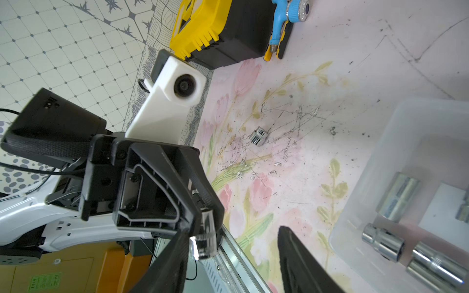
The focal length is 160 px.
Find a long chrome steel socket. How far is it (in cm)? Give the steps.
Position in the image: (386, 243)
Edge pixels: (377, 251), (388, 231)
Apparent size = √((388 - 377)² + (251 - 231)²) = 23 px
Actual size ≈ 2.2 cm
Distance = focal length × actual size / apparent size = 160 × 2.2 / 23 = 15.3 cm
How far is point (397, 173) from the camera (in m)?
0.17
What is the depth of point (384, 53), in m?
0.22
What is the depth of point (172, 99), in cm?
15.0
